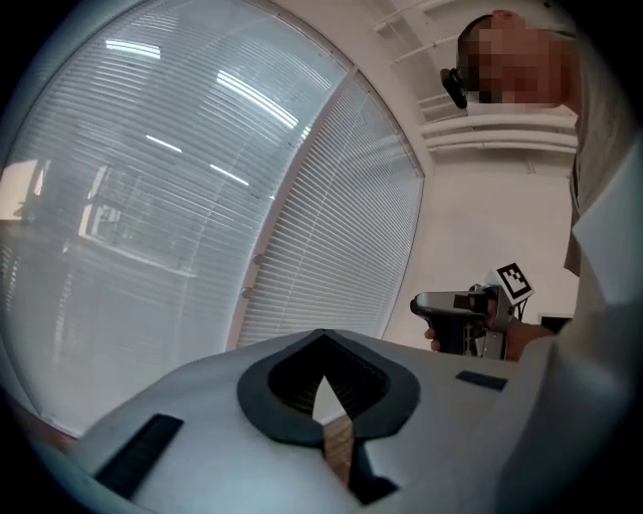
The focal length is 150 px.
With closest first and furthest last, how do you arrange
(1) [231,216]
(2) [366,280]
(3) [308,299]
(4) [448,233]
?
(1) [231,216], (3) [308,299], (2) [366,280], (4) [448,233]

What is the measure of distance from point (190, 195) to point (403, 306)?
156.4 cm

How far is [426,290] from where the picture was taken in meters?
1.22

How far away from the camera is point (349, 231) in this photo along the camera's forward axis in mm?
697

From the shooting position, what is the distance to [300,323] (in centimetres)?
59.8

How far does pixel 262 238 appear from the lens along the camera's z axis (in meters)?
0.43

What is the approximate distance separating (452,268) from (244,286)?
1.57m

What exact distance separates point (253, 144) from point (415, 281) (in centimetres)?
156.7

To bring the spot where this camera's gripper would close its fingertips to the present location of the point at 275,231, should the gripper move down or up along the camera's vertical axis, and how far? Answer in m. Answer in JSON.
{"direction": "up", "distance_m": 0.139}

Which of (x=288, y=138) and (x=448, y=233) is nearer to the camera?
(x=288, y=138)

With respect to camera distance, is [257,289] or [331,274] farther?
[331,274]

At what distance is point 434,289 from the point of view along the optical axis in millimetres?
1175

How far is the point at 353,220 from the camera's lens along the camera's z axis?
704mm

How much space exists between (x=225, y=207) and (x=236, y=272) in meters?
0.19

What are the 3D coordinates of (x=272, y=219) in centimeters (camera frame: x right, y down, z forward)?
(-14.6, -11.5, 44.0)

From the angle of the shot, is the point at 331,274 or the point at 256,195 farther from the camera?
the point at 331,274

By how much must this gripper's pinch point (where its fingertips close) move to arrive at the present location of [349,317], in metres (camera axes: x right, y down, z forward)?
(0.146, 0.280, 0.684)

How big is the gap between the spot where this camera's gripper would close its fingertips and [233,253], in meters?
0.40

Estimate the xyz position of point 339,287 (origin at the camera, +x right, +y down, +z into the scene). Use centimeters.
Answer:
(8.5, 14.5, 70.9)

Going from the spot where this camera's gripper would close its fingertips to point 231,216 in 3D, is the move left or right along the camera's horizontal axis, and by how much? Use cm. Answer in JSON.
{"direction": "left", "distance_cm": 26.0}

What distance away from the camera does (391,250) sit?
964 mm

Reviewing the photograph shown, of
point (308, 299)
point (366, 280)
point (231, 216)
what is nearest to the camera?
point (231, 216)

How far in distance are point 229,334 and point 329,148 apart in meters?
0.79

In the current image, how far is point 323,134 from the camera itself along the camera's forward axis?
0.52 m

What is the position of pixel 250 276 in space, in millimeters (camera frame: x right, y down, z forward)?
(-209, 57, 424)

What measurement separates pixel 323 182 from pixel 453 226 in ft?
4.66

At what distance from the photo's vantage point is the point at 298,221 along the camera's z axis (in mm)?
531
